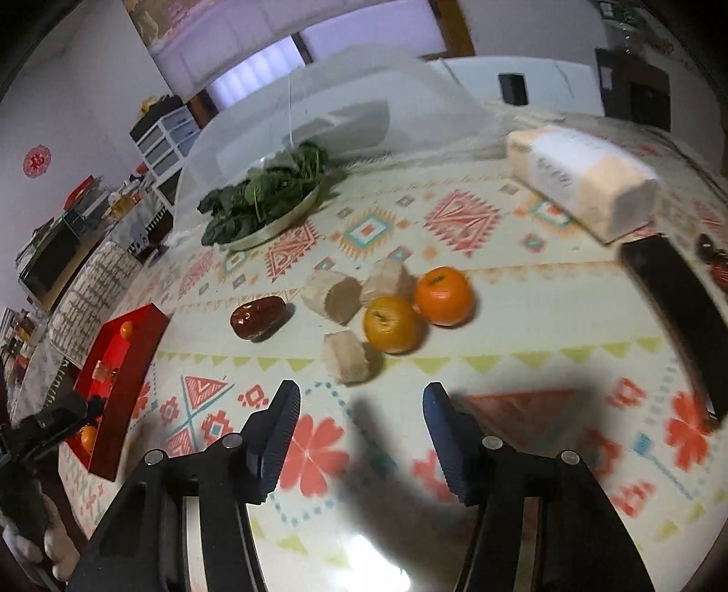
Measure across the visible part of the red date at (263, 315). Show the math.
Real size ≈ 4.9 cm
Edge pixels: (233, 332), (287, 303)
Apparent size = √((287 − 233)² + (332 − 303)²) = 61 px
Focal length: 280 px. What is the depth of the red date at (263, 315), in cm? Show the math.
Distance = focal length × real size ÷ apparent size = 280 × 4.9 ÷ 61 = 22.5 cm
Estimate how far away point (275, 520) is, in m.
0.124
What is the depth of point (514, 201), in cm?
21.8
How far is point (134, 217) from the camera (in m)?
1.122
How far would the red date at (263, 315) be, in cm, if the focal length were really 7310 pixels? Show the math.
Distance = focal length × real size ÷ apparent size = 7310 × 4.9 ÷ 61 = 587.2 cm
